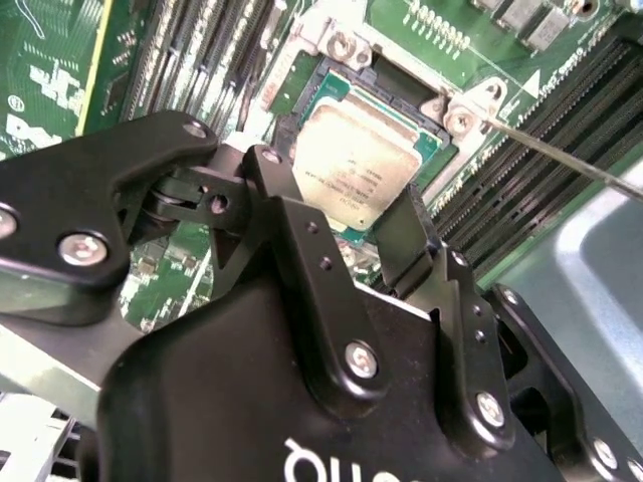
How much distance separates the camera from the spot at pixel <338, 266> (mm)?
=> 84
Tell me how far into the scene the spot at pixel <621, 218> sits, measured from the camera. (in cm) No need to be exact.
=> 15
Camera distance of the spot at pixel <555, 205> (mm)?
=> 155
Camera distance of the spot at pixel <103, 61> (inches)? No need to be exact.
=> 4
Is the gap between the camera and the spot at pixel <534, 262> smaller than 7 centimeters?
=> No.
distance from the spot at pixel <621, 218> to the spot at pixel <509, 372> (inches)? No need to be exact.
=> 3
